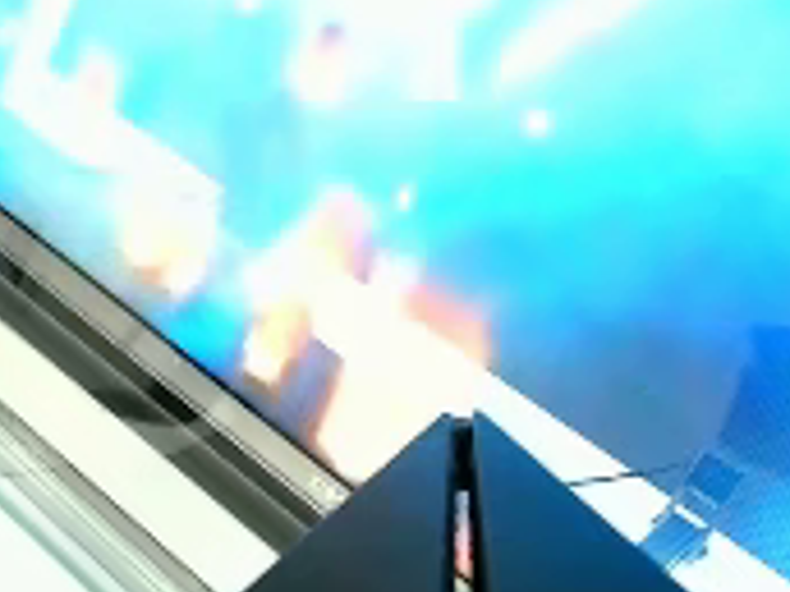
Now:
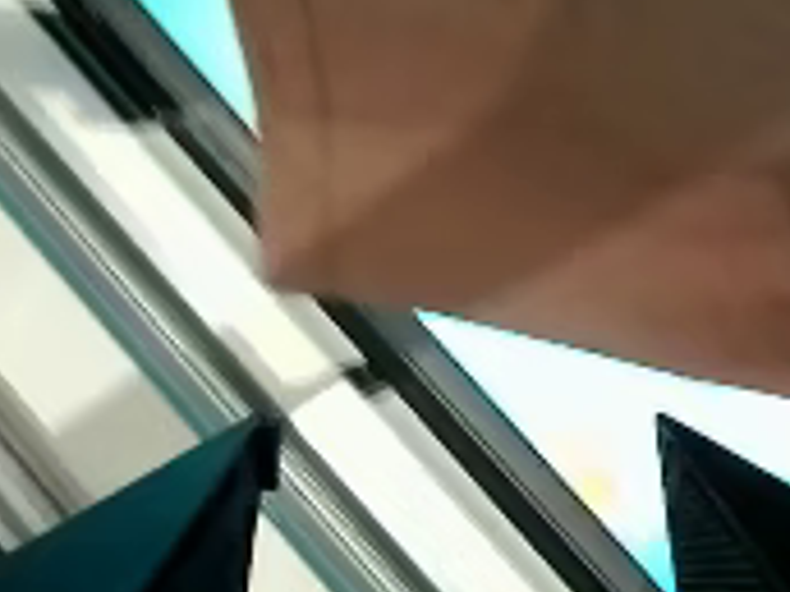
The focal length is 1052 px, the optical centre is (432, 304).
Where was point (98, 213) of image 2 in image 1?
[187, 581]
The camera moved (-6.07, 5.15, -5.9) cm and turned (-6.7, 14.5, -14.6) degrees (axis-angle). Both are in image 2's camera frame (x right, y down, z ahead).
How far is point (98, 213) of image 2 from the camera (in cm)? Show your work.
Match in image 1: (187, 581)
Lens distortion: small
With the camera's turn undone = (187, 581) rotated by (6.7, -14.5, 14.6) degrees = (-161, 364)
Parallax in x = -161 - 98 = -259 px
Pixels from centre = -161 - 432 = -593 px
Depth = (focal length × move right - pixels from centre × move ahead) / parallax = (1052 × (-6.07) - (-593) × (-5.9)) / (-259) = (-6385.64 - 3498.7) / (-259) = -9884.34 / (-259) = 38.2 cm
